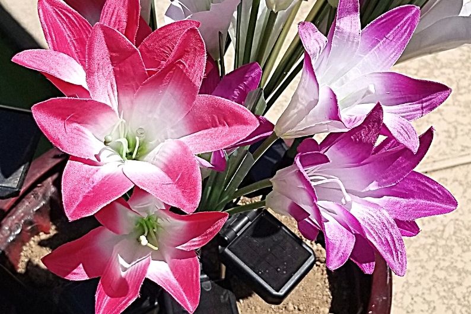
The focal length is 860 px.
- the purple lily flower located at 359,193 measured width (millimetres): 93
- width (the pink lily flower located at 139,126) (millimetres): 90
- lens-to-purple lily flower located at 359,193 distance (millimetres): 440
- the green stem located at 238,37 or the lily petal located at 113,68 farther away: green stem
